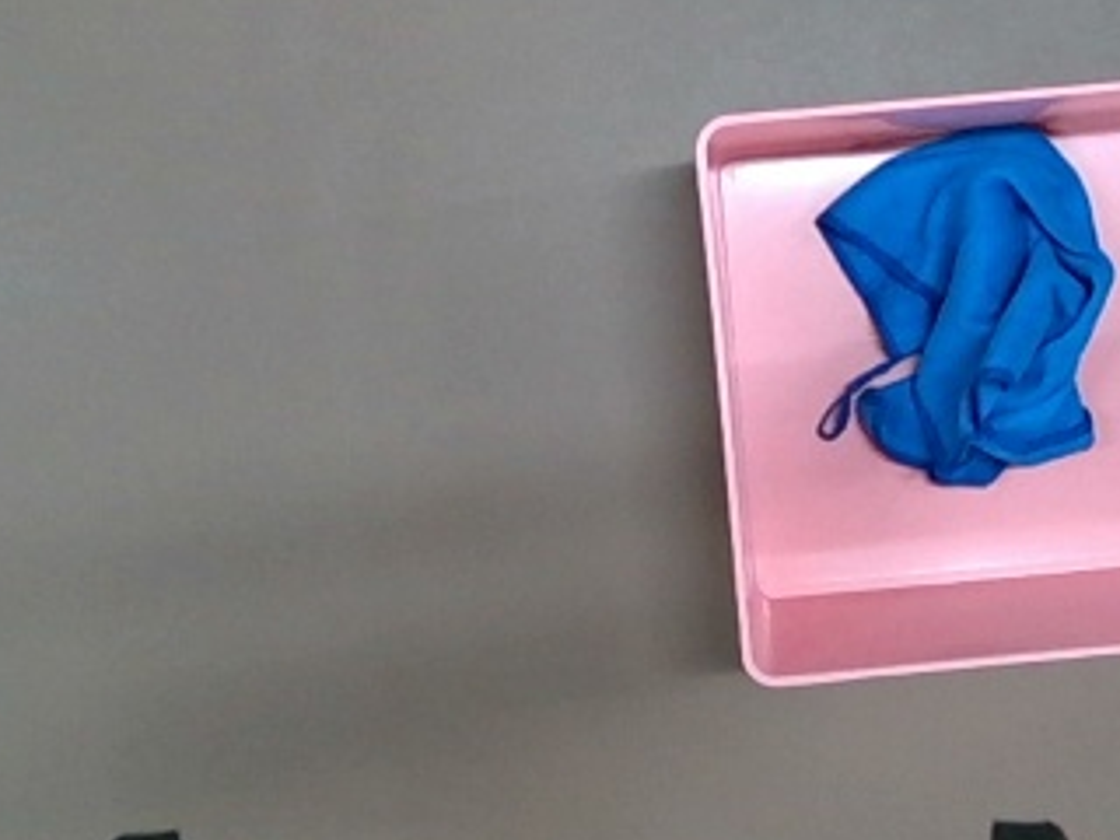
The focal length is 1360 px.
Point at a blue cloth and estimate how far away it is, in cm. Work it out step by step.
Pixel: (971, 257)
Endpoints: (965, 134), (965, 484)
Size in the image = 484 − 134 = 350 px
Actual size ≈ 16.2 cm
Distance = focal length × actual size / size in the image = 1360 × 16.2 / 350 = 62.9 cm
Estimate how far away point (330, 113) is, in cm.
65.4
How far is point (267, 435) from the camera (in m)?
0.668
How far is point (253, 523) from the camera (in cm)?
67.3
